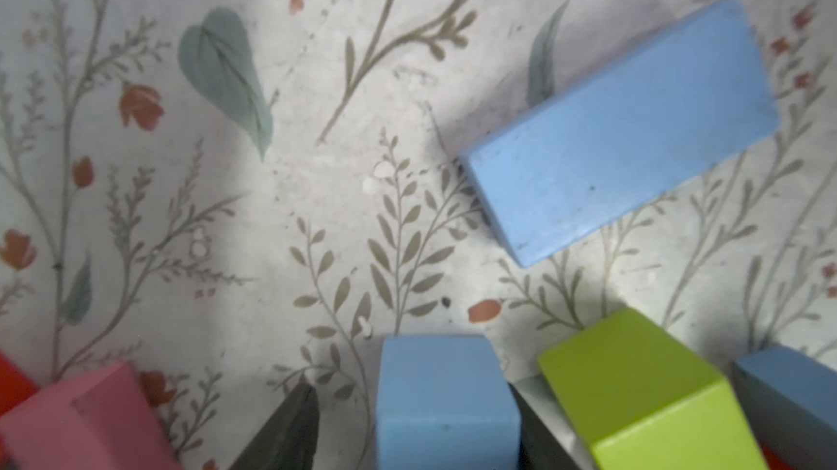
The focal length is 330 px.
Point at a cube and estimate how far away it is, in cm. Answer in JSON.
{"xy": [648, 403], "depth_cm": 6.9}
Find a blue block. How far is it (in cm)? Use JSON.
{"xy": [677, 106], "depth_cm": 7.1}
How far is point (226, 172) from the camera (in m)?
0.083
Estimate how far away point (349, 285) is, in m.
0.088
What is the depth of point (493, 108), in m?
0.080
